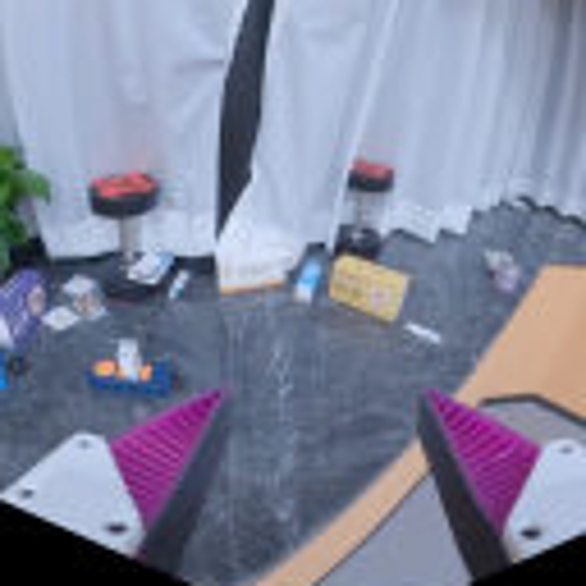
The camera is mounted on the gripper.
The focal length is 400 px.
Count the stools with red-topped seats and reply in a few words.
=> Two stools.
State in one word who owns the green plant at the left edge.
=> Unknown
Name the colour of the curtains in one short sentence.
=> The curtains are white.
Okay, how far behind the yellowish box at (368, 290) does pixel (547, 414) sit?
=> ~816 mm
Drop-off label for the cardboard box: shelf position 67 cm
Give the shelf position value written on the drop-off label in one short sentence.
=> The shelf position on the label is 67 cm.
